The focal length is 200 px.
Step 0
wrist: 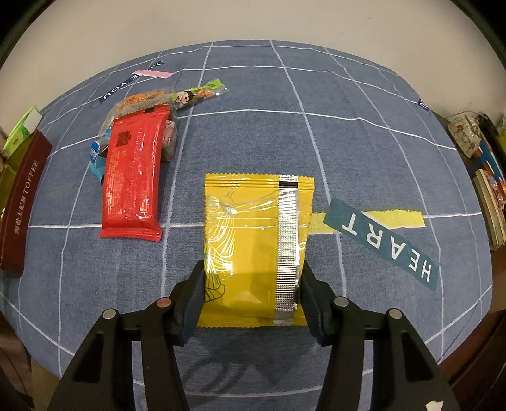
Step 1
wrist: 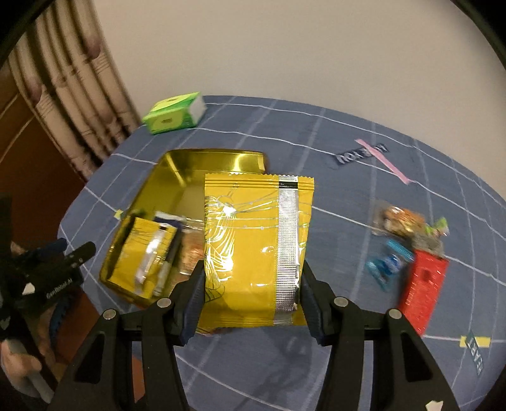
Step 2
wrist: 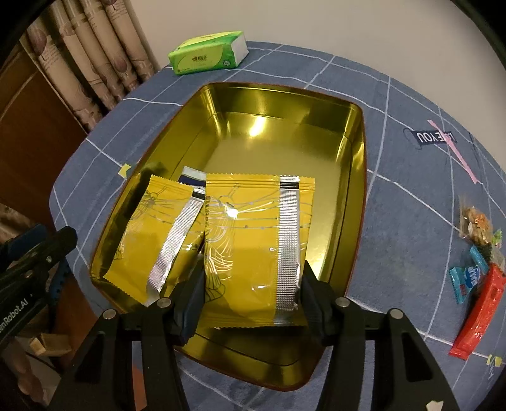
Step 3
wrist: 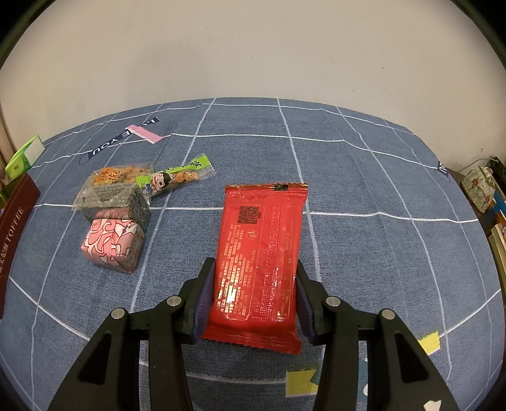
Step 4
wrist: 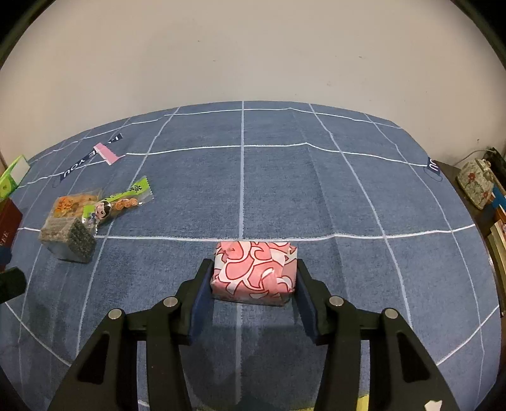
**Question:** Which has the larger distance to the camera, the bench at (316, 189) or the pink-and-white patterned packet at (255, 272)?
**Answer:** the bench

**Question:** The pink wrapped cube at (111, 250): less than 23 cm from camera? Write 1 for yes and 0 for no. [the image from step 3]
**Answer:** 1

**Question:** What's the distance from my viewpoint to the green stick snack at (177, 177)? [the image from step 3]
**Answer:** 17.0 cm

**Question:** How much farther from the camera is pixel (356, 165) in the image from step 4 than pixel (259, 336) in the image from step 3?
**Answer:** 11.1 cm

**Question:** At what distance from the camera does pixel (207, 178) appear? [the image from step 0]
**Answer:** 12.8 cm

